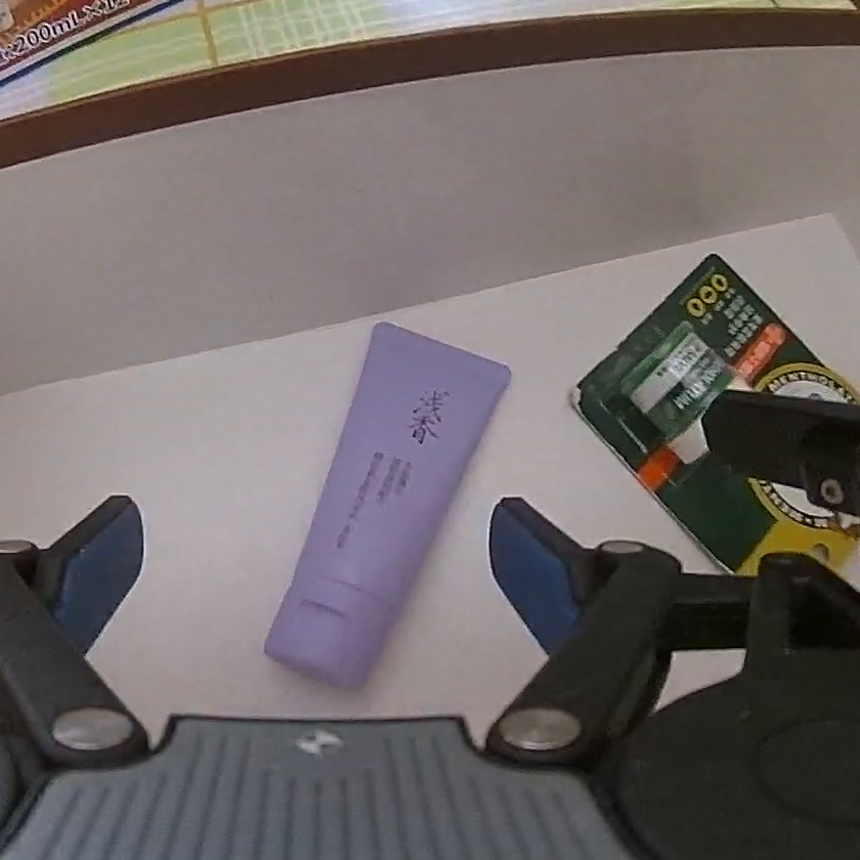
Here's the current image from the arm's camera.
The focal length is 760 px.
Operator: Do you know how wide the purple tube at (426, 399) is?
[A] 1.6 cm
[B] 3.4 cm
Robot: B
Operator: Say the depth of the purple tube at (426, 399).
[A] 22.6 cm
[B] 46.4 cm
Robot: A
